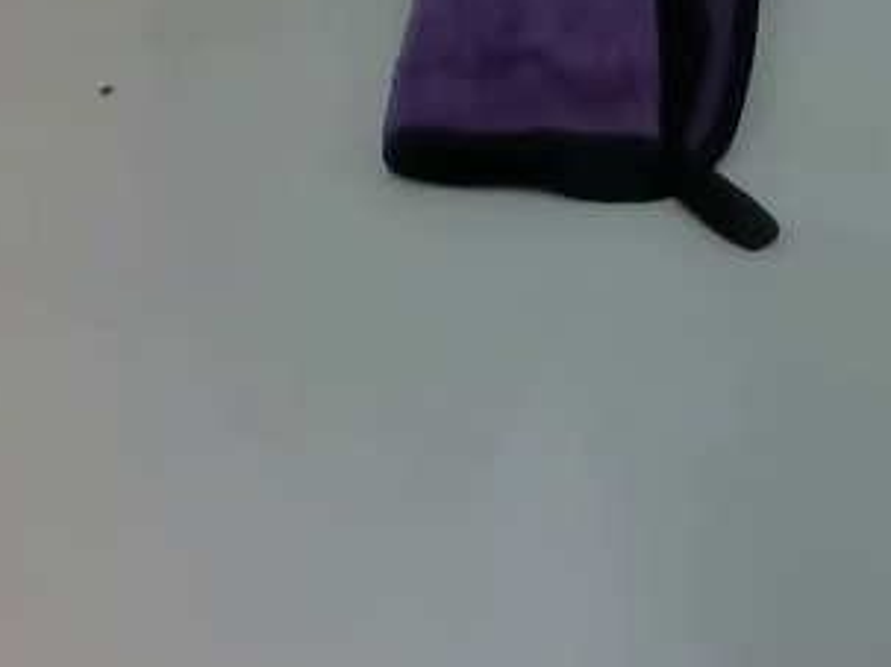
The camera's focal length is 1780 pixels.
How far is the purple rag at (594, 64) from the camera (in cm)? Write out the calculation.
Physical size ≈ 11.1 cm
Edge pixels: (406, 38), (744, 86)
Size in the image = √((744 - 406)² + (86 - 38)²) = 341 px
Distance = focal length × physical size / size in the image = 1780 × 11.1 / 341 = 57.9 cm
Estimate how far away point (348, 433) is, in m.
0.522
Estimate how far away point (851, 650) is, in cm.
49.0
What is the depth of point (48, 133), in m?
0.577
